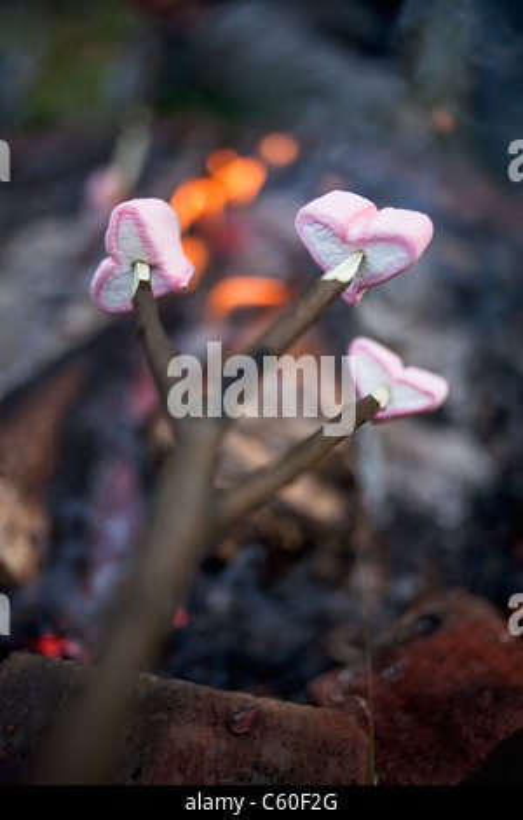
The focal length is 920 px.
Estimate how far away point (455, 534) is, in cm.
32.9
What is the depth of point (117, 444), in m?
0.340
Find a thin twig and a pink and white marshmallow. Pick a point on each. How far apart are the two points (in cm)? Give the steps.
Thin twig: pixel (175, 543), depth ≈ 23.3 cm
Pink and white marshmallow: pixel (361, 239), depth ≈ 22.1 cm
Difference across the image ≈ 8.8 cm
Depth difference = 23.3 − 22.1 = 1.2 cm
Distance = √(difference across the image² + depth difference²) = √(8.8² + 1.2²) = 8.9 cm
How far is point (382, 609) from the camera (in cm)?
31.0
